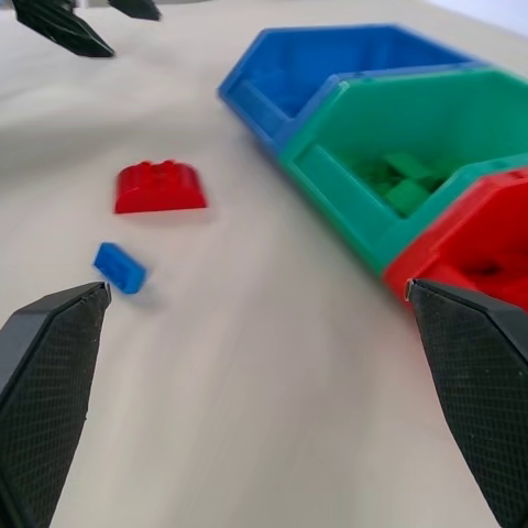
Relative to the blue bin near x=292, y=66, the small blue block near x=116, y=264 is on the left in the image.
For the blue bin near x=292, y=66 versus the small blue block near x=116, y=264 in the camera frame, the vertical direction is up.
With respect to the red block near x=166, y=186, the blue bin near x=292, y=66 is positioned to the right in the frame.
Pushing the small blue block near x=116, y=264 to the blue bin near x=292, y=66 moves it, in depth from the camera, farther
